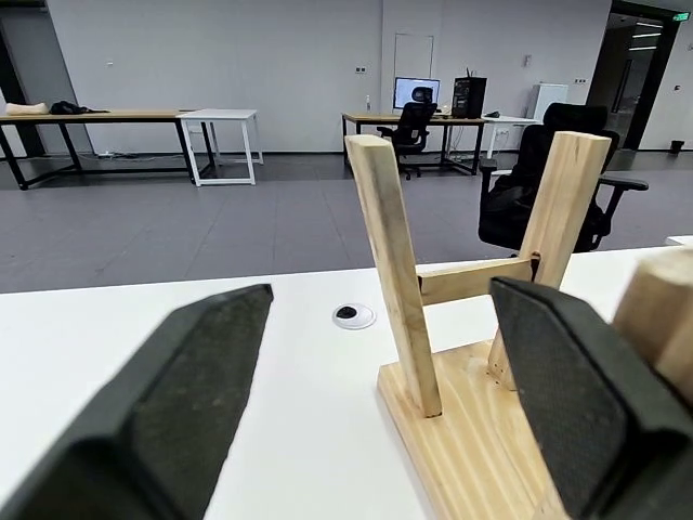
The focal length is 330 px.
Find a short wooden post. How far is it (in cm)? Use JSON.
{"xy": [371, 156], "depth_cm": 18.8}
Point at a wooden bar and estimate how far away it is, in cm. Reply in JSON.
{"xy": [466, 282], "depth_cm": 24.9}
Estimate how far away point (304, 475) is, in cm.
26.7
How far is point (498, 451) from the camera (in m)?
0.255
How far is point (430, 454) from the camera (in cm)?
25.1
